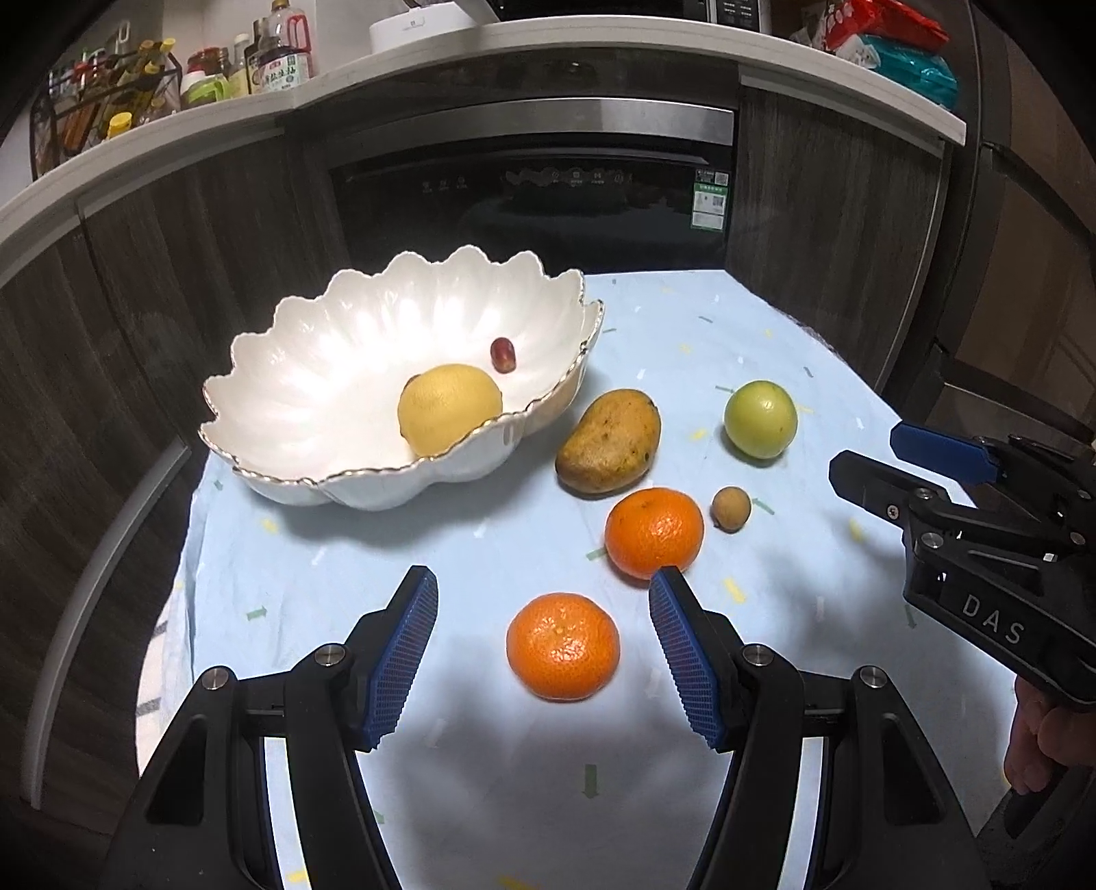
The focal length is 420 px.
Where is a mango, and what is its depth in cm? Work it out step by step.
Location: (610, 440)
Edges: (578, 422), (648, 470)
Size in the image = sqrt((648 - 578)**2 + (470 - 422)**2) = 85 px
Actual size ~ 4.8 cm
Distance = focal length * actual size / size in the image = 420 * 4.8 / 85 = 23.7 cm
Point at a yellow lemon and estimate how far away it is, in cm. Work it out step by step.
Location: (449, 409)
Edges: (401, 433), (489, 375)
Size in the image = sqrt((489 - 401)**2 + (433 - 375)**2) = 105 px
Actual size ~ 5.8 cm
Distance = focal length * actual size / size in the image = 420 * 5.8 / 105 = 23.2 cm
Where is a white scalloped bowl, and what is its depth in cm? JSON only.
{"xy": [309, 384], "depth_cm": 30.3}
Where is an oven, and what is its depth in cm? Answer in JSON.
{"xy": [535, 192], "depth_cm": 47.7}
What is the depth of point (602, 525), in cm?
22.2
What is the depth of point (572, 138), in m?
0.410
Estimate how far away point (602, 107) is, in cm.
36.7
